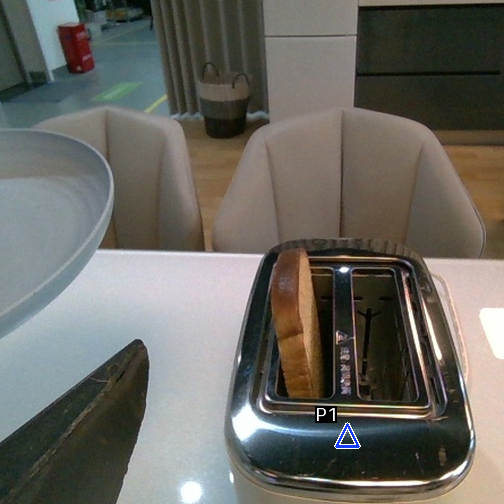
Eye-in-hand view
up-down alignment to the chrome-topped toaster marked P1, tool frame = Down 143 mm.
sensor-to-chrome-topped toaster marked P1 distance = 252 mm.
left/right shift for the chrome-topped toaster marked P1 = Right 21 mm.
